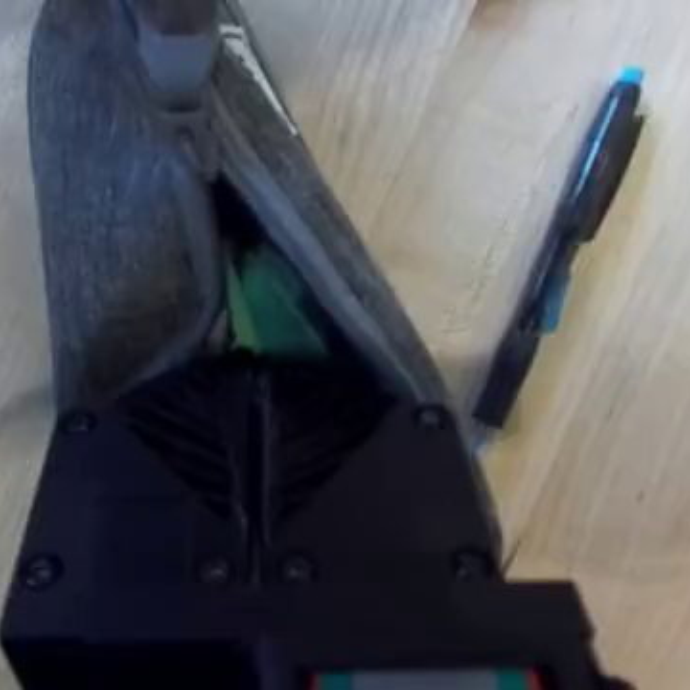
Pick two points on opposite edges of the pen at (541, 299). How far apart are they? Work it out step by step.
Real size ≈ 13.3 cm
Edges: (487, 425), (641, 72)
Size in pixels = √((641 - 487)² + (425 - 72)²) = 385 px
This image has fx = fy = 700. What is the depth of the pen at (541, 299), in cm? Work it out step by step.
Distance from the camera = focal length × real size / size in pixels = 700 × 13.3 / 385 = 24.2 cm
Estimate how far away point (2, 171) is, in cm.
25.1
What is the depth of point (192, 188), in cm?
18.7
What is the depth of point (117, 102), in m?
0.195
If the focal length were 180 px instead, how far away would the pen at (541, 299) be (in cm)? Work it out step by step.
Distance from the camera = focal length × real size / size in pixels = 180 × 13.3 / 385 = 6.2 cm
